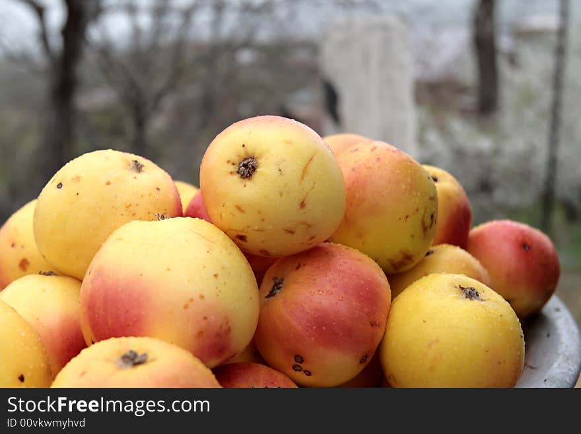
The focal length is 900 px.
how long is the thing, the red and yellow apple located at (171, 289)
about 7.6 centimeters
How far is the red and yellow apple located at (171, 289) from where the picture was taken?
about 39.3 centimeters
